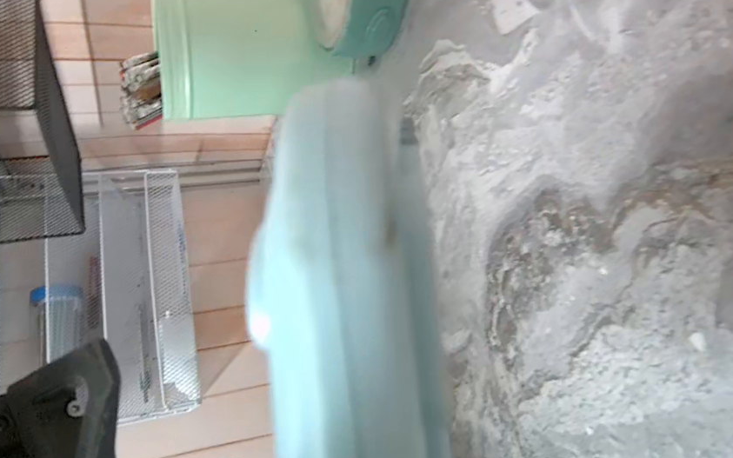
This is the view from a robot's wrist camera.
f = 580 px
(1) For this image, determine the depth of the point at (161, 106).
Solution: 46.1 centimeters
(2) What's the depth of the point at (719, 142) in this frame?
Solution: 18.6 centimeters
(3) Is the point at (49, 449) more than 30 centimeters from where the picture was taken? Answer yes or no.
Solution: no
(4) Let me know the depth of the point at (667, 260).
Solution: 21.2 centimeters
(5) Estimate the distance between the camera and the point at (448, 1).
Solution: 33.7 centimeters
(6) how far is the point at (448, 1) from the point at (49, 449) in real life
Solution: 28.2 centimeters
